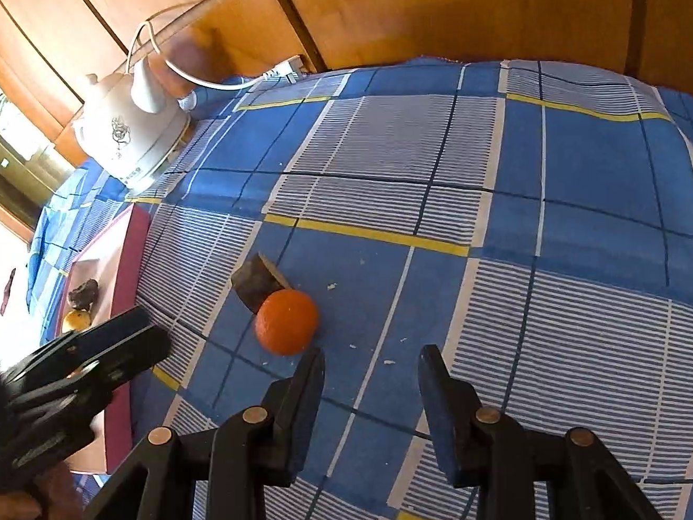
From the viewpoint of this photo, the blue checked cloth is 167 mm away.
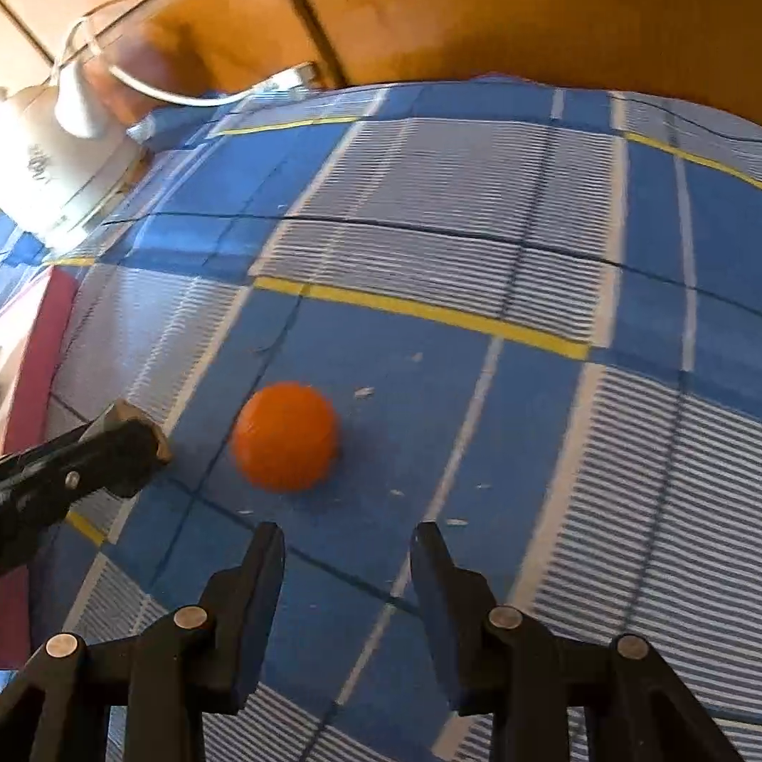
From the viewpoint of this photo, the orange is 141 mm away.
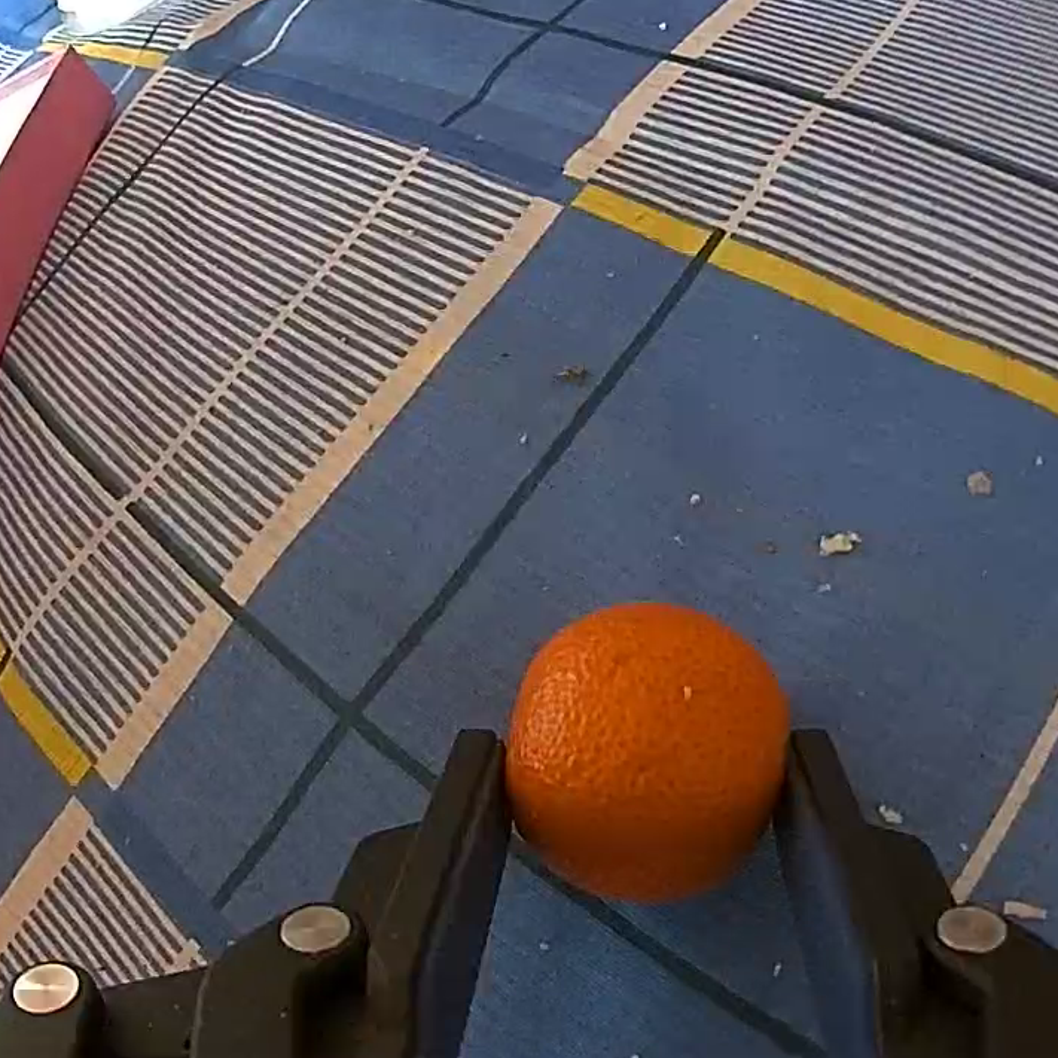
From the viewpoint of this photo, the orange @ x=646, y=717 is 105 mm away.
